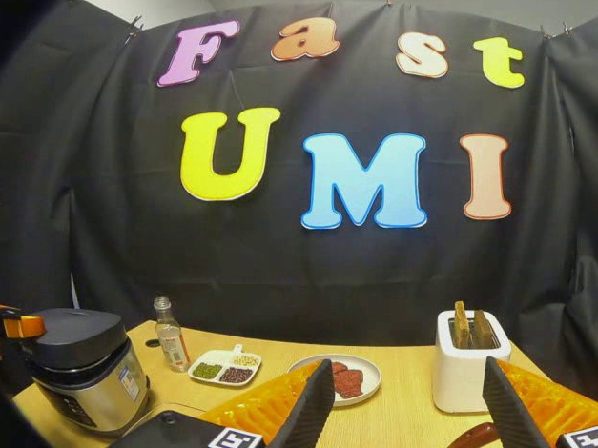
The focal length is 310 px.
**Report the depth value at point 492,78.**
I'd estimate 0.889m.

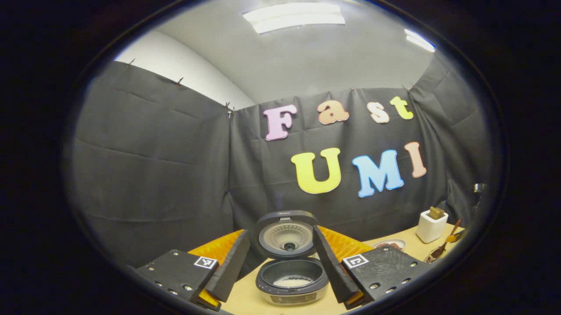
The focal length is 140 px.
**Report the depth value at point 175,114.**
I'd estimate 0.784m.

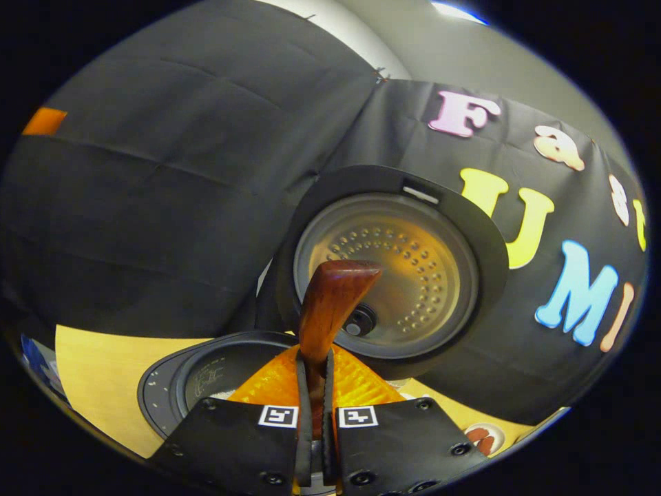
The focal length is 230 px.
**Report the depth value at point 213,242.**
I'd estimate 0.712m.

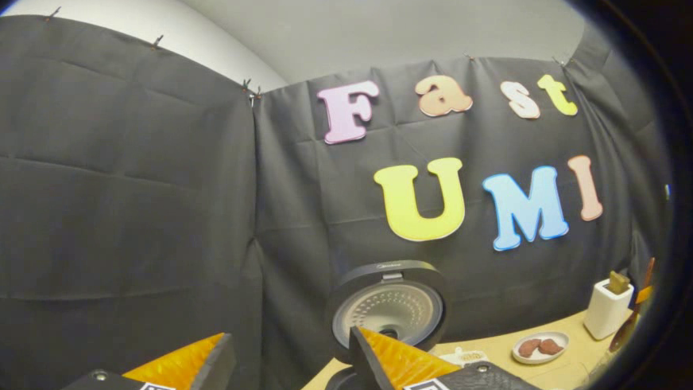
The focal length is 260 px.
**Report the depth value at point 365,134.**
I'd estimate 1.112m.

